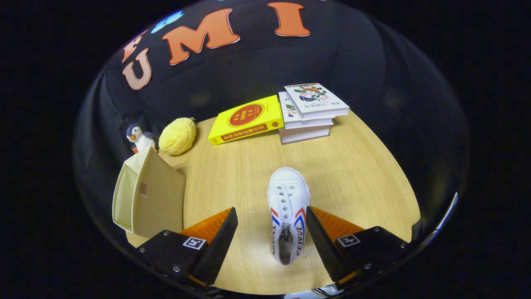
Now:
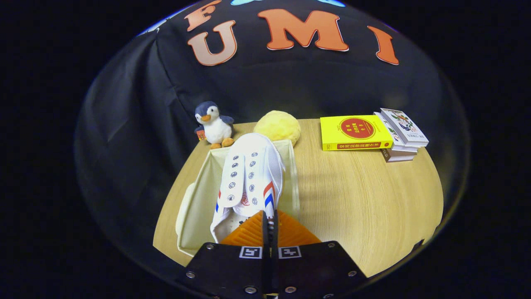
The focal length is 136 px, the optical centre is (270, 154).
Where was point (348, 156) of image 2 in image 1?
[236, 146]
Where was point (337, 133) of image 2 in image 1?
[224, 125]
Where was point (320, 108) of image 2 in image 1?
[227, 103]
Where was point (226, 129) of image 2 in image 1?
[149, 143]
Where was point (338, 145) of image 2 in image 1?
[222, 137]
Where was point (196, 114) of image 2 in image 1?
[127, 136]
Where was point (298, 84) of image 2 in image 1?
[200, 87]
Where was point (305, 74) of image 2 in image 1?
[203, 77]
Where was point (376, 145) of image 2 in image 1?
[263, 128]
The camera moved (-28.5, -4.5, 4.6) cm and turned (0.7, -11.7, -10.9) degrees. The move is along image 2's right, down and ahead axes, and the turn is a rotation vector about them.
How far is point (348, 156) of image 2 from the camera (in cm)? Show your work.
Match in image 1: (236, 146)
Lens distortion: too large to triangulate
Depth ~ 41.5 cm
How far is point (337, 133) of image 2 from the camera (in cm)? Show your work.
Match in image 1: (224, 125)
Lens distortion: too large to triangulate
Depth ~ 43.6 cm
